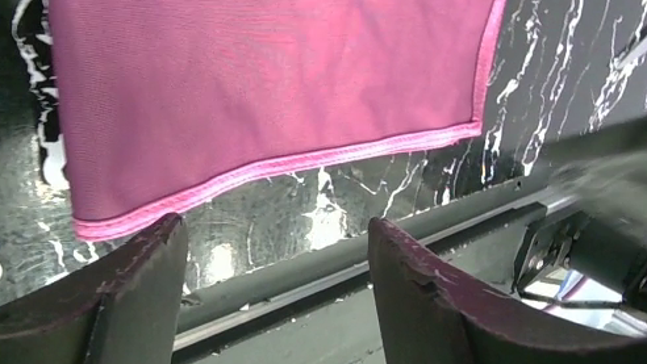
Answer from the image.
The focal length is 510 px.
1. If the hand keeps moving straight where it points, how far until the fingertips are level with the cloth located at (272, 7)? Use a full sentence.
In the pointing direction, the distance still to close between the jaws and the cloth located at (272, 7) is 0.095 m.
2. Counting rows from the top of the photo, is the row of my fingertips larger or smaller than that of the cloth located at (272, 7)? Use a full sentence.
The row number is larger for the fingertips.
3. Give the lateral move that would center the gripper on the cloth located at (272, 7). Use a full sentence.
Lining my fingers up with the cloth located at (272, 7) takes a sideways move of 0.004 m left.
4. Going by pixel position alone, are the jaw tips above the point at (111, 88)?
No.
